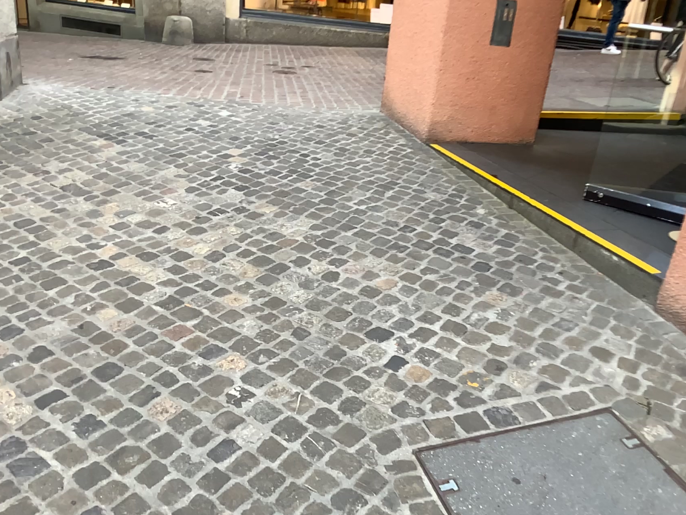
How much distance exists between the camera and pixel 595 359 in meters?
2.40

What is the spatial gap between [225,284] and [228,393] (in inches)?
29.8

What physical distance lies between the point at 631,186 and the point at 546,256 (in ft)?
3.68

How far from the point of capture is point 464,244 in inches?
128

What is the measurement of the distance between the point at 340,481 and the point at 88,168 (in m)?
2.94

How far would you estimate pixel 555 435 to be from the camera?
6.65 ft

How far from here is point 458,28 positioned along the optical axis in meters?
4.49

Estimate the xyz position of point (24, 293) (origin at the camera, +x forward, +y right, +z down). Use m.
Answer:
(2.69, -1.32, 0.15)

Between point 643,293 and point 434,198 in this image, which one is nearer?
point 643,293

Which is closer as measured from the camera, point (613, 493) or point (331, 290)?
point (613, 493)

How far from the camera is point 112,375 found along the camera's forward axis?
2.23m

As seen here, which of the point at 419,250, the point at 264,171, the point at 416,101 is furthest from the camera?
the point at 416,101

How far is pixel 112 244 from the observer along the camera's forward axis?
3.11 m

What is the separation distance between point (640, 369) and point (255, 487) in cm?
148

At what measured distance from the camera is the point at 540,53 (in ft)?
15.3

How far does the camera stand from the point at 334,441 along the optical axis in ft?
6.45

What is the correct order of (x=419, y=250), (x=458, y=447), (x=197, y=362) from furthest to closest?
(x=419, y=250), (x=197, y=362), (x=458, y=447)

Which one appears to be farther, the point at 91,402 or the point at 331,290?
the point at 331,290

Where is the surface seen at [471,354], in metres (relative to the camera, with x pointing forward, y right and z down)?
(2.41, 0.48, 0.36)

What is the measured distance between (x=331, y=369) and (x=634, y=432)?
1.03 m

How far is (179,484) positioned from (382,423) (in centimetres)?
65

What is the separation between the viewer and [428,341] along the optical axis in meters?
2.48

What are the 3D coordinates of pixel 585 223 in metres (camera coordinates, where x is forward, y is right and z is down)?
(3.23, 1.23, -0.17)
